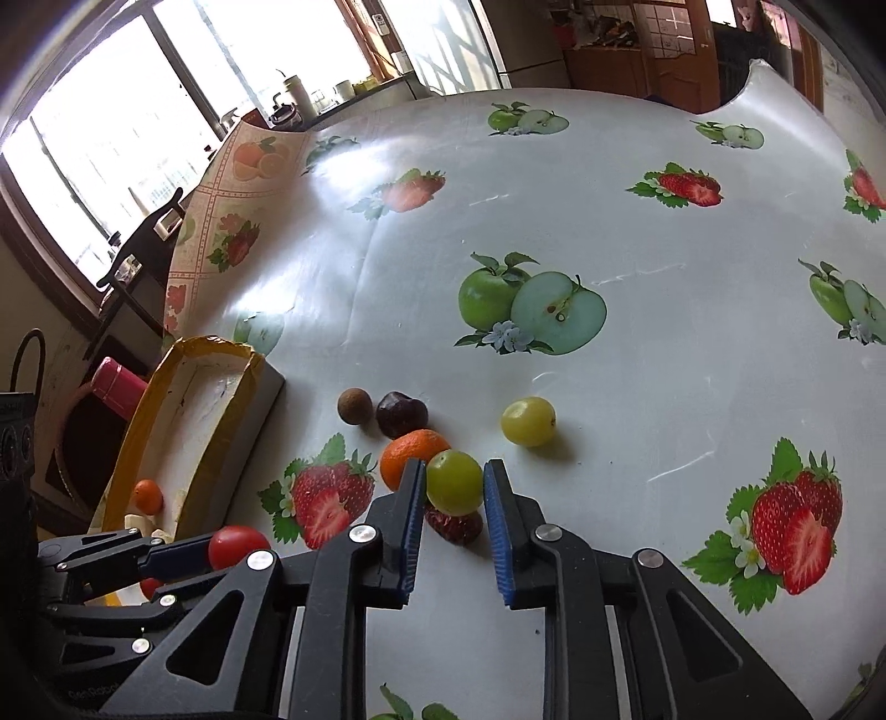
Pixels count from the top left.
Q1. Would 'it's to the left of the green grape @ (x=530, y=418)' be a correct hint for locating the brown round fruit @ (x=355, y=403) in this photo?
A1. yes

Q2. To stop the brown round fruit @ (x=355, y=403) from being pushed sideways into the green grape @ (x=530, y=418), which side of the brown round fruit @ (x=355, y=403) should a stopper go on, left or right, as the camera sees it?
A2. right

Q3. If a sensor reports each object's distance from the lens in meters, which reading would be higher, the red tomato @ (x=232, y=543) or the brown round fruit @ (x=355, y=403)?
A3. the brown round fruit

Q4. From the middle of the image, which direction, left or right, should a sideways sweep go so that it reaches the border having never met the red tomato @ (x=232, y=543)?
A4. right

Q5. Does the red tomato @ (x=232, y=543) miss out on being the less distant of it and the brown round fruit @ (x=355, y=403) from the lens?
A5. no

